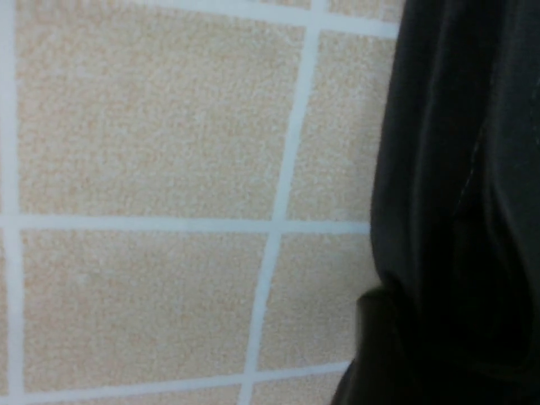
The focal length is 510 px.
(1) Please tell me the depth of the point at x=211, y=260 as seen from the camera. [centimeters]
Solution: ~12cm
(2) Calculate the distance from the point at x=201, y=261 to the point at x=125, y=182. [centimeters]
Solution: ~3cm
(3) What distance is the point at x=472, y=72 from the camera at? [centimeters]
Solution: ~11cm
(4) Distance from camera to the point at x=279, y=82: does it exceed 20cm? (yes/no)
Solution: no
